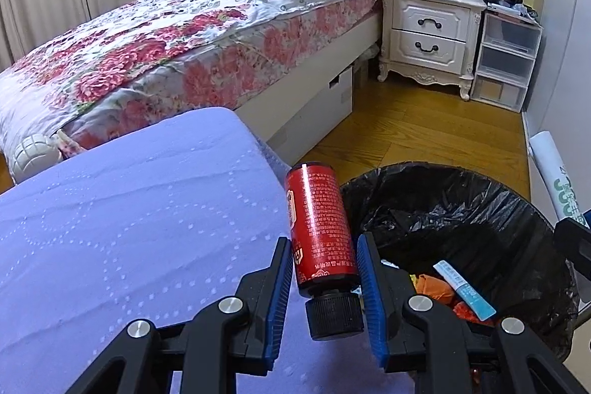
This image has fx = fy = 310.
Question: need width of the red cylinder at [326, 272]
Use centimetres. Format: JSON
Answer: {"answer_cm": 2.2}

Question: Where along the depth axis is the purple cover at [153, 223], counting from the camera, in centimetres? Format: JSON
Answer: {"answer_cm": 19.5}

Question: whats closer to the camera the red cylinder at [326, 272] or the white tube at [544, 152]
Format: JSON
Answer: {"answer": "red cylinder"}

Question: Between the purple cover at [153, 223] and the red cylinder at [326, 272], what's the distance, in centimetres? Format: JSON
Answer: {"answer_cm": 15.4}

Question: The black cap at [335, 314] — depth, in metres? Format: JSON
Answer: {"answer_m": 0.101}

